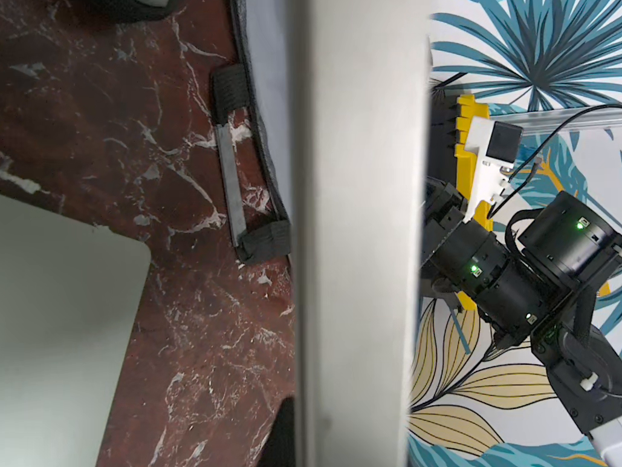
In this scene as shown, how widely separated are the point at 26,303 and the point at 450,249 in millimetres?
313

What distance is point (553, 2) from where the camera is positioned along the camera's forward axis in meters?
0.56

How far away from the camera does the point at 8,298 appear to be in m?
0.21

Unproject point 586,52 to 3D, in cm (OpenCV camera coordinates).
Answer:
(47.4, -29.1, 64.0)

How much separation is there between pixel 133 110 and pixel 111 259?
0.09 meters

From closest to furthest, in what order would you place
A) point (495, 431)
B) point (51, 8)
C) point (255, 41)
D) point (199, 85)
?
1. point (51, 8)
2. point (199, 85)
3. point (255, 41)
4. point (495, 431)

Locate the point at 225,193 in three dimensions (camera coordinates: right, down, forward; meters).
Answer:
(-0.074, -0.035, 0.359)

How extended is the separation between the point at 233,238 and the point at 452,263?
0.660ft

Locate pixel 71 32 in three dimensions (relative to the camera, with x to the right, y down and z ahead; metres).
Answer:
(-0.139, -0.111, 0.233)

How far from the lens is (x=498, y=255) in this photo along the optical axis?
1.219ft

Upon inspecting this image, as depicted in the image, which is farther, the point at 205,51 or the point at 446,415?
the point at 446,415

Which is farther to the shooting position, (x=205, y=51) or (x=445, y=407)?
(x=445, y=407)

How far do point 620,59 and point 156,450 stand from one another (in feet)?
2.73

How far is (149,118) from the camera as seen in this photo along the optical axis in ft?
0.94

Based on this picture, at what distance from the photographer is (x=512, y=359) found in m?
0.75

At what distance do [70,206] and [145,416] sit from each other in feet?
0.47

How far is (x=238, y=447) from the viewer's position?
39.3 cm

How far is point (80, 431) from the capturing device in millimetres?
247

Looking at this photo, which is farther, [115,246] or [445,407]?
[445,407]

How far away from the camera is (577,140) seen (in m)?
0.79

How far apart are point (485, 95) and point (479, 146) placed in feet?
1.66

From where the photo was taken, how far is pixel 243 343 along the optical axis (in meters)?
0.39

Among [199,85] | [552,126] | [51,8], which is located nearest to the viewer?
[51,8]
